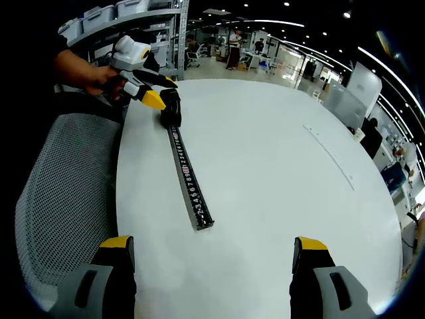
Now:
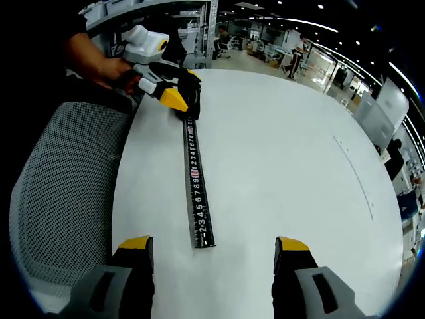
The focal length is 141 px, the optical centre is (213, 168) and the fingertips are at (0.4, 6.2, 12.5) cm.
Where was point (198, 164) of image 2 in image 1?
[187, 162]
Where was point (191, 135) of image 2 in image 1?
[177, 140]
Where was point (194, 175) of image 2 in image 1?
[186, 171]
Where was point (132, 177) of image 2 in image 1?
[130, 182]
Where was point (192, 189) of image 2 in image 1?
[186, 182]
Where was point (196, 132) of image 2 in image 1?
[180, 137]
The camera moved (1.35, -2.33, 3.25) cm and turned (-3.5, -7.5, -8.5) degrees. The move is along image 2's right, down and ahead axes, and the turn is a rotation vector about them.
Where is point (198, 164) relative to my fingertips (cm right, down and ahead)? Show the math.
Match in image 1: (187, 162)
Lens distortion: small
With the camera's turn undone = (187, 162) rotated by (3.5, 7.5, 8.5) degrees = (207, 151)
Disparity in y = 151 - 164 = -13 px
Pixels from centre = 151 - 168 = -17 px
Depth = (focal length * move down - pixels from centre * move ahead) / disparity = (141 * (-2.33) - (-17) * 3.25) / (-13) = (-328.53 - (-55.25)) / (-13) = -273.28 / (-13) = 21.0 cm
Right of the camera = (x - centre x) * depth / focal length = (198 - 213) * 21.0 / 141 = -2.2 cm
Down from the camera = (y - centre y) * depth / focal length = (164 - 168) * 21.0 / 141 = -0.6 cm
From the fingertips = (right, down, depth) - fingertips = (-2.2, -0.6, 21.0) - (0.4, 6.2, 12.5) = (-2.6, -6.8, 8.5) cm
Is that point where the fingertips would close? no
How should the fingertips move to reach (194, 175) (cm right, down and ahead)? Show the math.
Match in image 1: (186, 171)
Lens distortion: too large to triangulate
Depth by eye ~ 20.1 cm
Right of the camera = (x - centre x) * depth / focal length = (194 - 213) * 20.1 / 141 = -2.7 cm
Down from the camera = (y - centre y) * depth / focal length = (175 - 168) * 20.1 / 141 = 1.0 cm
From the fingertips = (right, down, depth) - fingertips = (-2.7, 1.0, 20.1) - (0.4, 6.2, 12.5) = (-3.1, -5.2, 7.6) cm
Is that point where the fingertips would close? no
